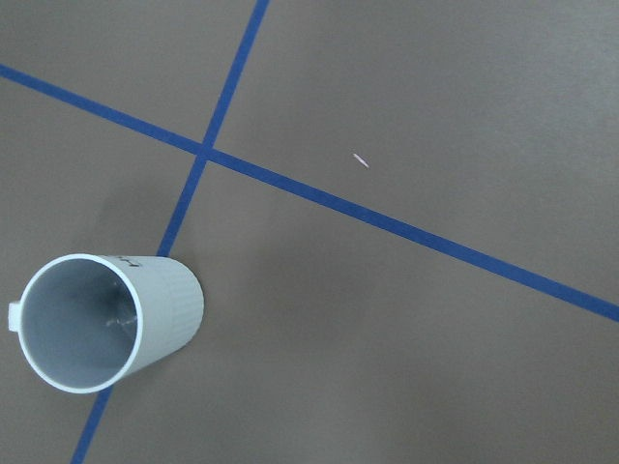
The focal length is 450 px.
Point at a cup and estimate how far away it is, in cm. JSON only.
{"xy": [95, 318], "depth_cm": 33.4}
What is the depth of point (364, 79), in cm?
33.4
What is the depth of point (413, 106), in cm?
32.7
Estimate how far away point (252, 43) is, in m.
0.35
